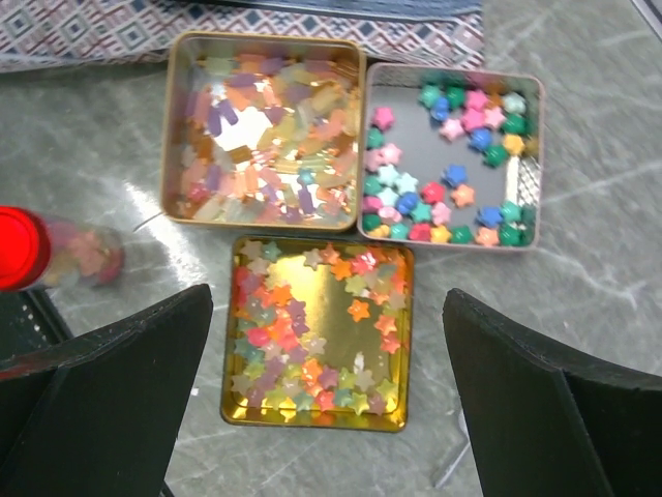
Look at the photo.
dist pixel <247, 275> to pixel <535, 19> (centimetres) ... 41.9
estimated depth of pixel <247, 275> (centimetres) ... 40.3
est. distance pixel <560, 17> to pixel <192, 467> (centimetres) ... 61.9
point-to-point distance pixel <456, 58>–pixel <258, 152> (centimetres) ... 23.3
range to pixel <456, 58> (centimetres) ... 43.1
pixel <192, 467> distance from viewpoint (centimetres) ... 40.6
